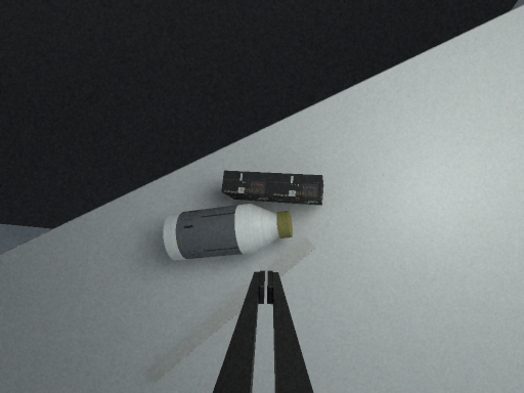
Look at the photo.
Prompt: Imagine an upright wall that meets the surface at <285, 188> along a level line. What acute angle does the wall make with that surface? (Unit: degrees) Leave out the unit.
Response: 90

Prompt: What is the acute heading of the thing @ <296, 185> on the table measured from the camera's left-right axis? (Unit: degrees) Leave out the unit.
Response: 6

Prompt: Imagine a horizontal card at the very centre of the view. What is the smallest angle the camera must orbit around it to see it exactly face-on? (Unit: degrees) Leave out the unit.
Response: 16

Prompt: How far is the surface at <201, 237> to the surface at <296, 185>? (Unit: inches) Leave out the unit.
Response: 4.6

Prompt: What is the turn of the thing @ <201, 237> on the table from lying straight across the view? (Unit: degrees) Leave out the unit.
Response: 5

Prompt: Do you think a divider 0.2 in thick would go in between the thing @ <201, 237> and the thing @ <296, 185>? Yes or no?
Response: yes

